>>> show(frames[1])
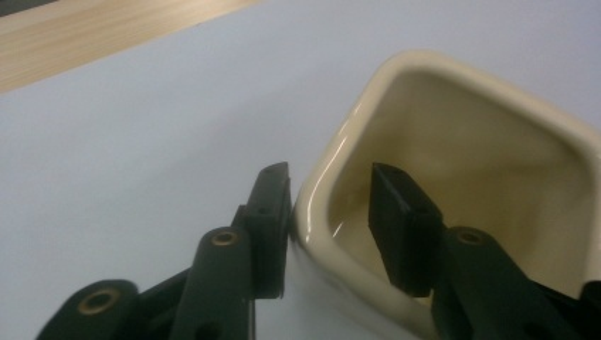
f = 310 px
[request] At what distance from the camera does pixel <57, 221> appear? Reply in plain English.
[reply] The depth is 17.5 cm.
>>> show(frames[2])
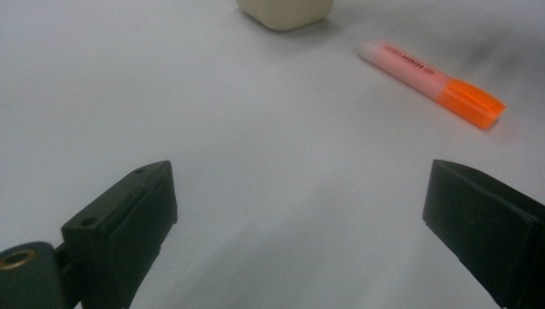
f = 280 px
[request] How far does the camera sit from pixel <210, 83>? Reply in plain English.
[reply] Around 21.4 cm.
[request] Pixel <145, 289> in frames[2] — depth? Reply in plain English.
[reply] Pixel <145, 289> in frames[2] sits about 12.0 cm away.
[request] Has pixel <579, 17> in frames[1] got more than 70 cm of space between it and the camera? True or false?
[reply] false
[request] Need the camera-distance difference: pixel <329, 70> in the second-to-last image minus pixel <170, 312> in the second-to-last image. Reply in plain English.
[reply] By about 17.3 cm.
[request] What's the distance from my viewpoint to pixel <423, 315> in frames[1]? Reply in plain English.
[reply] Its depth is about 7.3 cm.
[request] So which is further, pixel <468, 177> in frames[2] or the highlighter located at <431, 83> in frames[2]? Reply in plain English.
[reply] The highlighter located at <431, 83> in frames[2] is deeper.
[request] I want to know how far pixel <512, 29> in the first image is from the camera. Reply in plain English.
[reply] 27.1 cm from the camera.
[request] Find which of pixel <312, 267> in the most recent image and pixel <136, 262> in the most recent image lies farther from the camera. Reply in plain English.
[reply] Pixel <312, 267> in the most recent image is further away.
